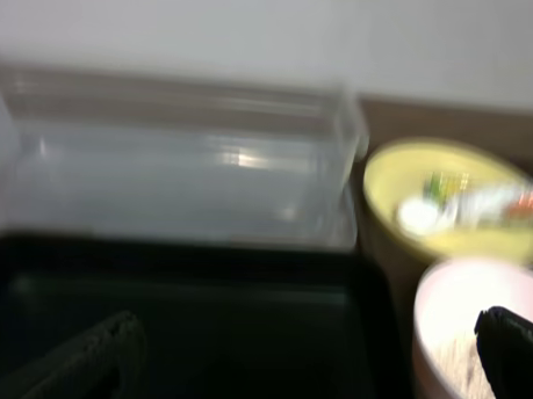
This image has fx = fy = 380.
Will moving the gripper forward by 20 in overshoot the yellow plate @ column 402, row 165 at the fingertips? True or false?
Answer:
true
As the image shows it, is the yellow plate @ column 402, row 165 left or right of the black tray @ column 267, row 321?
Answer:
right
With the yellow plate @ column 402, row 165 as the fixed target, is the black tray @ column 267, row 321 moved down or up in the image?
Answer:
up
Thinking about the yellow plate @ column 402, row 165, would the black tray @ column 267, row 321 need to go farther away from the camera or closer to the camera to end up in the same spot?
Answer:
farther
